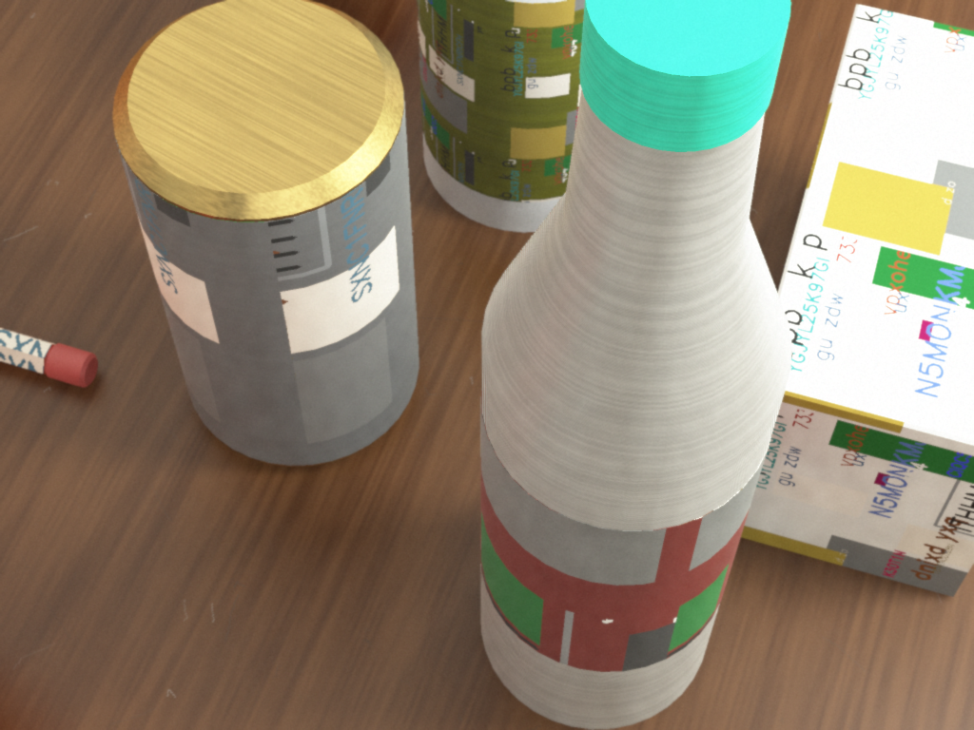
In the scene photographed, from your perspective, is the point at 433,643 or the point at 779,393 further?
the point at 433,643

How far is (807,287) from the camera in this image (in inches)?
15.91

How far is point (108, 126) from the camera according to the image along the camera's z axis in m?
0.529

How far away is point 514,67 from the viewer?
1.462ft

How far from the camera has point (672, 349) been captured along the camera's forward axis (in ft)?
0.953

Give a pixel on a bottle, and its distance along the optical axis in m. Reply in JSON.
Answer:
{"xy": [633, 369], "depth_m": 0.293}

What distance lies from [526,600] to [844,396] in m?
0.088

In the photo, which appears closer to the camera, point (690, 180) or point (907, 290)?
point (690, 180)

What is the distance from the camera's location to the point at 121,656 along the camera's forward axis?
1.431 ft

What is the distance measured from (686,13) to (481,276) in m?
0.259

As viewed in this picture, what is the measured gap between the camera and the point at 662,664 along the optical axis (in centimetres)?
39.7

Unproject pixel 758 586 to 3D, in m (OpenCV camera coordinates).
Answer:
(0.072, 0.059, 0.447)

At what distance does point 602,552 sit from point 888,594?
13.9 cm

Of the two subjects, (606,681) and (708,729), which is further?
(708,729)

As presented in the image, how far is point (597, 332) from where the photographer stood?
291 mm

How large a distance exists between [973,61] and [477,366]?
15.9cm

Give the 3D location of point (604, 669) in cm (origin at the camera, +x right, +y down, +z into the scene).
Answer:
(2.7, 7.1, 39.1)

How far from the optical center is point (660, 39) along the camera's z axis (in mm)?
241
